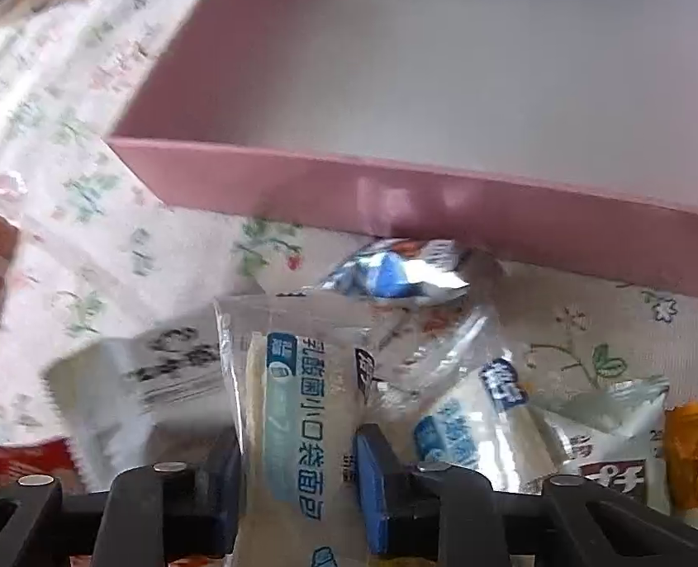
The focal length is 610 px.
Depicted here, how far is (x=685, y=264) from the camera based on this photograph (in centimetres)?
16.4

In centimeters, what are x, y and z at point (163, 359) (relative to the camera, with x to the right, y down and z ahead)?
(-5.4, 2.2, 17.2)

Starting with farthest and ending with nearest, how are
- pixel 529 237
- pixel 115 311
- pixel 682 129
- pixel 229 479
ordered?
pixel 115 311 > pixel 682 129 > pixel 529 237 > pixel 229 479

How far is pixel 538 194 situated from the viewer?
0.164m

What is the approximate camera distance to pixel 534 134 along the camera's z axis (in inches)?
8.79

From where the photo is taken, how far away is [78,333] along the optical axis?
0.240 meters

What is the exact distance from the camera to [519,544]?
0.275 ft

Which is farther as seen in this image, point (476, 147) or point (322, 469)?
point (476, 147)

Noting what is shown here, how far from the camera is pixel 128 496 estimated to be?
80 millimetres

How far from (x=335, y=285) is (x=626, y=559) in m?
0.144

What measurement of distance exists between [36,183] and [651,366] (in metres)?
0.303

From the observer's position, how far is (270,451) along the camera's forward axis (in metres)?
0.112

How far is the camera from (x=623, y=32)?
0.237 metres

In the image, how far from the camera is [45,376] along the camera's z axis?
16.8 centimetres

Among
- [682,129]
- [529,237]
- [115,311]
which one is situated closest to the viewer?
[529,237]

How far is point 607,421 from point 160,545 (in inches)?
4.73

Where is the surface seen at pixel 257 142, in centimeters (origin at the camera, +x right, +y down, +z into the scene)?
(-3.9, -6.1, 26.1)

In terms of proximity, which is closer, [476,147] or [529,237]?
[529,237]

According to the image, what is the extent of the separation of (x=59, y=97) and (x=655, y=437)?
1.172 ft

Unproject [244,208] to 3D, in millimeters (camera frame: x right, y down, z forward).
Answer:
(-40, -29, 237)

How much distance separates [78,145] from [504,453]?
0.888 ft

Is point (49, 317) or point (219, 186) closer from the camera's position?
point (219, 186)

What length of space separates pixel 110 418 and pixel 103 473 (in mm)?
16
